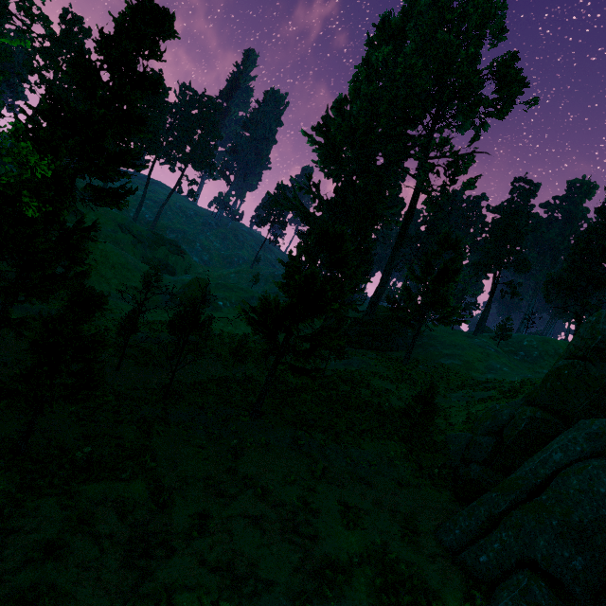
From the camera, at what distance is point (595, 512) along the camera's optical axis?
9.11 meters

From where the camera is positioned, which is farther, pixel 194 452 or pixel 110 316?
pixel 110 316

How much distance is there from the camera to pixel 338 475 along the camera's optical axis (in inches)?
526

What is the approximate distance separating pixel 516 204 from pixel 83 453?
81132 millimetres

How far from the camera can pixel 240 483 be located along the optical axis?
11.6m

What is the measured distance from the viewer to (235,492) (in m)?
11.1

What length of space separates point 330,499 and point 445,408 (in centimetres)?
1831

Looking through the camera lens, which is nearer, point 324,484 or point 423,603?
point 423,603

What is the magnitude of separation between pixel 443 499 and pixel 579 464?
18.5 feet

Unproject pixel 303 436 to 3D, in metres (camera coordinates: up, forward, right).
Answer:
(-6.58, 14.98, 0.02)

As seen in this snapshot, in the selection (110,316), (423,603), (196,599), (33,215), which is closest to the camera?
(196,599)

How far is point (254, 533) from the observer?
9.36 m

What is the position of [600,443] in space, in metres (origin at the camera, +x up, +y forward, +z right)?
(-4.97, 10.72, 10.53)

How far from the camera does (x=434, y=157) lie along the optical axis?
4412 centimetres

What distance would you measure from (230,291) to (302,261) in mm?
14272

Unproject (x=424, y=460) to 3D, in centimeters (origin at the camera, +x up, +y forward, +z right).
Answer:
(-812, 1561, 627)

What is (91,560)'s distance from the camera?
772 cm

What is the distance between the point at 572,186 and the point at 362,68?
61.8 m

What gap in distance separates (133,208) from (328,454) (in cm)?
8470

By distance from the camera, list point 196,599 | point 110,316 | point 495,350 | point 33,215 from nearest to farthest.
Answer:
point 196,599
point 33,215
point 110,316
point 495,350

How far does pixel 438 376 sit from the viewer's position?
108ft

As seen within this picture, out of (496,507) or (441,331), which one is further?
(441,331)

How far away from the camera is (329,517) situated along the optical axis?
10.6 metres
